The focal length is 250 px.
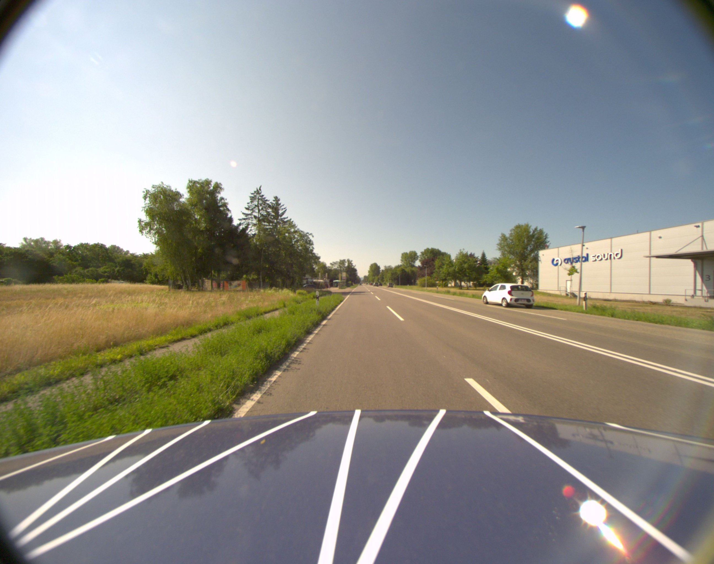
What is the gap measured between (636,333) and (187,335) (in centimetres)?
1439

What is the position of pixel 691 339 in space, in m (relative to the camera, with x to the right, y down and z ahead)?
(9.73, 1.60, 7.33)

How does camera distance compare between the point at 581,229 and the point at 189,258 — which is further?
the point at 189,258

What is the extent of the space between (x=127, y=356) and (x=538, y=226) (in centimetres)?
8186

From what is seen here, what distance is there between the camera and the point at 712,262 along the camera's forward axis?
27101mm

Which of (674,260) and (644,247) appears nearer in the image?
(674,260)

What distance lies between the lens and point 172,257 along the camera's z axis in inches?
1448

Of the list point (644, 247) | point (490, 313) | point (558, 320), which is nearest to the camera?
point (558, 320)

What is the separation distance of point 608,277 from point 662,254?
738cm

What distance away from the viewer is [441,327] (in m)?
8.81

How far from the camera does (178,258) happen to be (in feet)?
116

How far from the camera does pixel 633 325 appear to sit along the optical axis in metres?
9.81

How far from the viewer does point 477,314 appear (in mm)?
12119

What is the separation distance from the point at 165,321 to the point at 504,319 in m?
13.0

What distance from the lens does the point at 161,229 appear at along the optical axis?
35.1 m

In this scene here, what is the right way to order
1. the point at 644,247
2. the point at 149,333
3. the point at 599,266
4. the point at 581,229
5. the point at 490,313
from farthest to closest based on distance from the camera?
the point at 599,266 → the point at 644,247 → the point at 581,229 → the point at 490,313 → the point at 149,333

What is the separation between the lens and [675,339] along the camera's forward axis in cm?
728

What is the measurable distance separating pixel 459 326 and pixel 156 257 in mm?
41392

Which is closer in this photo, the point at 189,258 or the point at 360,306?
the point at 360,306

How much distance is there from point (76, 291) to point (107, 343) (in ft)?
100

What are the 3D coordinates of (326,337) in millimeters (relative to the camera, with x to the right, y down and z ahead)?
(-991, 1625, 7760)

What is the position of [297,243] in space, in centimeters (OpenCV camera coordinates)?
(-1041, -710, 4266)

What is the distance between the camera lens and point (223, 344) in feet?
16.5
